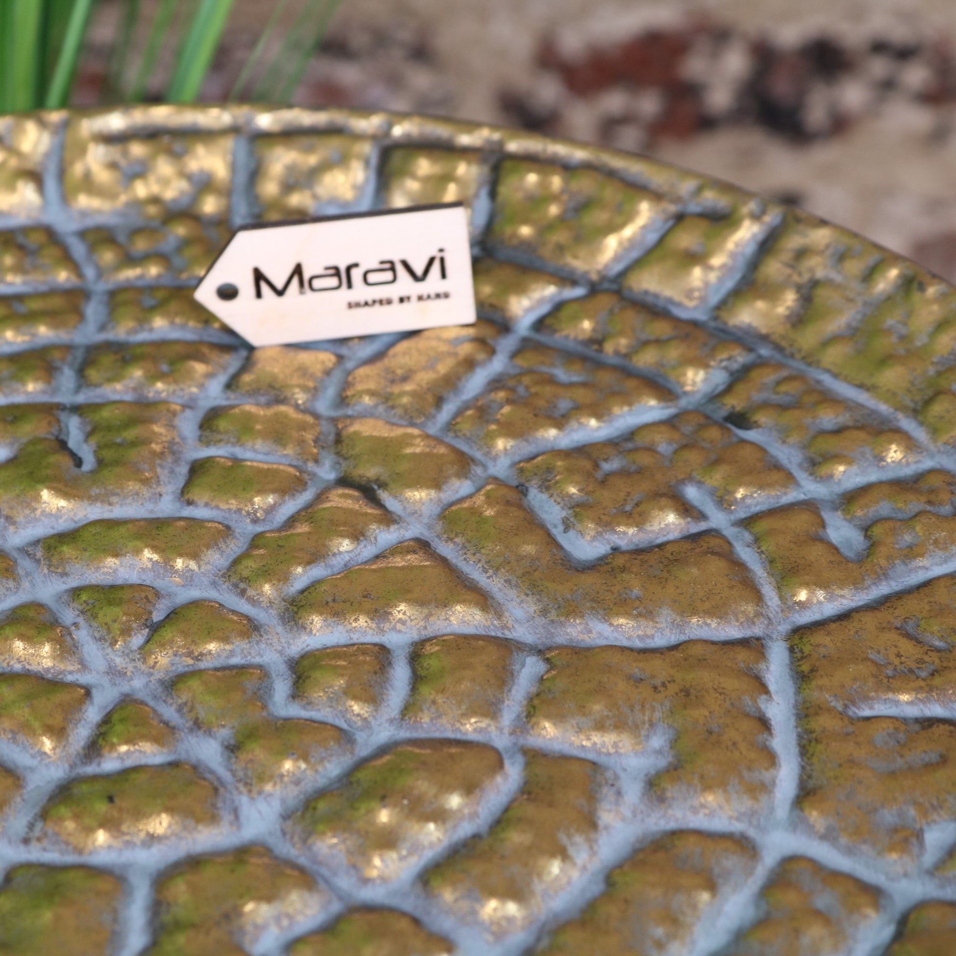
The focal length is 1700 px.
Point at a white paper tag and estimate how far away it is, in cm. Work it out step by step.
Location: (344, 275)
Edge pixels: (195, 293), (470, 262)
Apparent size = √((470 - 195)² + (293 - 262)²) = 277 px
Actual size ≈ 4.9 cm
Depth = focal length × actual size / apparent size = 1700 × 4.9 / 277 = 30.1 cm
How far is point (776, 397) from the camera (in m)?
0.289
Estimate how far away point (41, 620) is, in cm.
25.4
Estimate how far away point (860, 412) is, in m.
0.286
